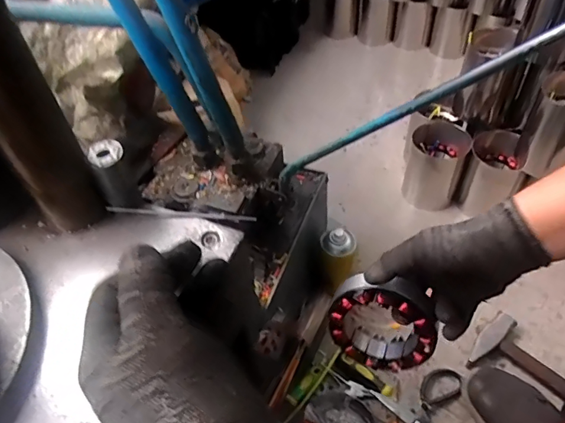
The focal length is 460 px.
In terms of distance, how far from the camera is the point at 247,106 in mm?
1342

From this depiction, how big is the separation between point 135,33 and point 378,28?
1.154 meters

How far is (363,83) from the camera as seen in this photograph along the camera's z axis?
1.390m

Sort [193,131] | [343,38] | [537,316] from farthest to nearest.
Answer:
[343,38], [537,316], [193,131]

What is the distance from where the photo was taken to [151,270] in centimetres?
22.5

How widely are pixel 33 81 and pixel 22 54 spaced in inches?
0.92

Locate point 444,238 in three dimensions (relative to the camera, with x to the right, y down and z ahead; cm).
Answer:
(14.8, 2.5, 42.1)

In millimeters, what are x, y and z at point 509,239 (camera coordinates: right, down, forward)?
(195, 24, 395)

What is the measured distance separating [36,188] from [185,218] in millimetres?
144

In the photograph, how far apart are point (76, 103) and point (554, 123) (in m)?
0.806

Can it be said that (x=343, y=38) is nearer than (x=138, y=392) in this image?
No

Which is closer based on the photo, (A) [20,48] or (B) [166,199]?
(A) [20,48]

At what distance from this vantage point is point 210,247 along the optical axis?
0.468 metres

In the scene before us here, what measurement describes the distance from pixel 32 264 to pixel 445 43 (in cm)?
136.4

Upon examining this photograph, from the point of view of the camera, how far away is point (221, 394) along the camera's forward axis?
0.189m

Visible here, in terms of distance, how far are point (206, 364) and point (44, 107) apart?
32.2 centimetres

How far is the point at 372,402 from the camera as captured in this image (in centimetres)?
77.1

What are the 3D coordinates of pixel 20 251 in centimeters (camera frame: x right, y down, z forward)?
(-26.9, 4.1, 47.1)

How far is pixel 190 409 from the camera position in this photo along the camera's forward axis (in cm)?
18.3

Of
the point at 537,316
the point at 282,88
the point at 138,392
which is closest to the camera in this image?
the point at 138,392

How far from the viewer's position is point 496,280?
1.384ft

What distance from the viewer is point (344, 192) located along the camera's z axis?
1084mm

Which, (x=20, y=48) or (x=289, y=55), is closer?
(x=20, y=48)
